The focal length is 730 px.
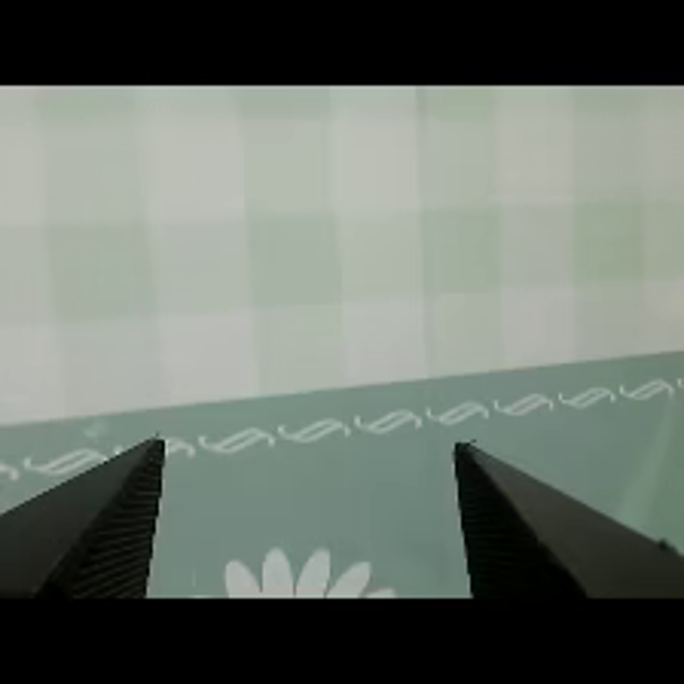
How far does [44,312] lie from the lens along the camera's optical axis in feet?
0.938

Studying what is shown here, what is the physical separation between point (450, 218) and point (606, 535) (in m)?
0.256

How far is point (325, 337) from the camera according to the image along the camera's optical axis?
319 millimetres

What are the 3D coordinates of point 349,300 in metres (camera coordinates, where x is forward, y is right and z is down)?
(0.320, 0.013, -0.023)

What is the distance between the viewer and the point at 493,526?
0.338ft

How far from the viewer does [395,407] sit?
33.4cm

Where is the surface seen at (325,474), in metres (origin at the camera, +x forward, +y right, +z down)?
(0.328, 0.003, 0.054)

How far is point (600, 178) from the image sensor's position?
0.346 metres

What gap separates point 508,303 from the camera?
34.2 centimetres

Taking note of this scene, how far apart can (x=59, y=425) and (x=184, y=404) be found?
0.050m

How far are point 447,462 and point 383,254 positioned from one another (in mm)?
102

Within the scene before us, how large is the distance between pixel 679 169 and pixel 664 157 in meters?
0.011

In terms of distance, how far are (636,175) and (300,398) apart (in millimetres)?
194

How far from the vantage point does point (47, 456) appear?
0.294 meters

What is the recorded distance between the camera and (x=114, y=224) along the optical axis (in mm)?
289

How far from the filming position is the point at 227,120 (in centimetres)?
29.7

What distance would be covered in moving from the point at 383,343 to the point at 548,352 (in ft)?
0.279

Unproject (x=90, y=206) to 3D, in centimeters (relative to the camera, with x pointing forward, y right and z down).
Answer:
(28.6, -8.9, -5.8)
